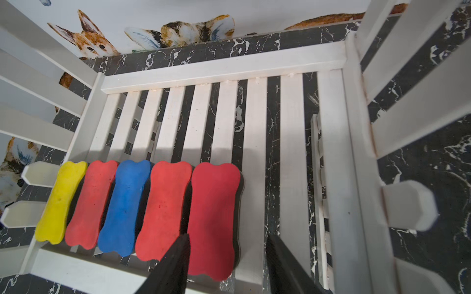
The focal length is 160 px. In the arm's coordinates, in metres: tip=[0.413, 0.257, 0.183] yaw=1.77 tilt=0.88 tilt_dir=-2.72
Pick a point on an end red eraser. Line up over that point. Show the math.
End red eraser: pixel (213, 216)
Where the gripper would land: (234, 240)
Offset right in the picture ≈ -0.015 m
Offset up in the picture ≈ 0.013 m
Picture right, in the arm's axes = (cos(yaw), sin(yaw)) = (cos(1.77), sin(1.77)) = (-0.198, 0.980)
Picture up, in the arm's axes = (-sin(yaw), cos(yaw)) = (-0.980, -0.198)
Move = offset right × picture right + offset up × picture up = -0.015 × (-0.198, 0.980) + 0.013 × (-0.980, -0.198) = (-0.010, -0.017) m
Goal = tip + move = (0.413, 0.257) + (-0.010, -0.017) = (0.403, 0.240) m
Distance to move = √((-0.010)² + (-0.017)²) = 0.01972 m
Lined up already (within 0.02 m)? 0.01972 < 0.02, so yes
